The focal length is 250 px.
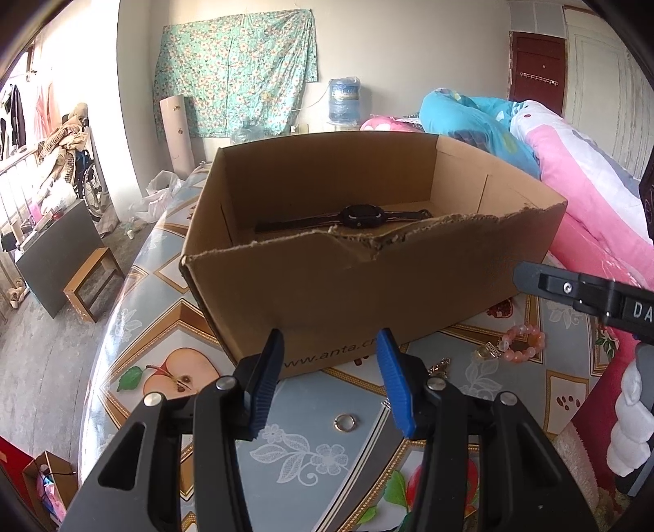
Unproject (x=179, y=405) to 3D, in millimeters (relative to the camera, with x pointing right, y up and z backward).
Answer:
(-50, -44, -66)

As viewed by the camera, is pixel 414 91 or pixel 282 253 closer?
pixel 282 253

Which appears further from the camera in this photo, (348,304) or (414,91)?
(414,91)

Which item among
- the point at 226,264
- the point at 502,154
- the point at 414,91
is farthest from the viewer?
the point at 414,91

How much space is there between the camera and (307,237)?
0.300 ft

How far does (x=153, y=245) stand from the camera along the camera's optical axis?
0.952 feet

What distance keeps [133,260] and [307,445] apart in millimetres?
1387

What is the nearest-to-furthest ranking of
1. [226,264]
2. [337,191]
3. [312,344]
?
[226,264]
[312,344]
[337,191]

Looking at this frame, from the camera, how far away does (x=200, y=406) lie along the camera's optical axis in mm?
61

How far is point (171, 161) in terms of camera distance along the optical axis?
60.96 inches

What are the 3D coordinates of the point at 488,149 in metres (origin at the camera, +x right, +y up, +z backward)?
(0.393, 0.308, -0.465)

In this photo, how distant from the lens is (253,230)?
12.07 inches

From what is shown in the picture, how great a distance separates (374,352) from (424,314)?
1.86 inches

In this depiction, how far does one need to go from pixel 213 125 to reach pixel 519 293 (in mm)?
2172

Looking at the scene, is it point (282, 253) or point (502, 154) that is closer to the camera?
point (282, 253)

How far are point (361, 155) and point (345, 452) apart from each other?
307mm

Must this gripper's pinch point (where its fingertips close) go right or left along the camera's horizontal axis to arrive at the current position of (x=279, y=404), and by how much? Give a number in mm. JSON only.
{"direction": "left", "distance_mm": 32}

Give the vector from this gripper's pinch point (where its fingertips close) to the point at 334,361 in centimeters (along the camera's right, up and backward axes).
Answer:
(0.5, -2.5, -3.8)

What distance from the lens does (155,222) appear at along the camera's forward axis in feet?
4.311

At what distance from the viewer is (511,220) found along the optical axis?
0.124 meters

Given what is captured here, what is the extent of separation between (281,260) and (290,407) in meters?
0.110

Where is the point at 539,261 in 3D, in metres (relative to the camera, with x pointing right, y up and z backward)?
(0.206, 0.014, -0.180)

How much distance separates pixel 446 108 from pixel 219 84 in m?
1.829

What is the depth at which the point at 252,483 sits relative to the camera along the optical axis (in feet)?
0.359

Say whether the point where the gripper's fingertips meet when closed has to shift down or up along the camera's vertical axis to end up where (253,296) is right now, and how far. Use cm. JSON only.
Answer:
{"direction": "up", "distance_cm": 2.6}

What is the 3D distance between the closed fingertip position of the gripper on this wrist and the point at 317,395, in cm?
5.5

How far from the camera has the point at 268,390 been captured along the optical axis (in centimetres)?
8.7
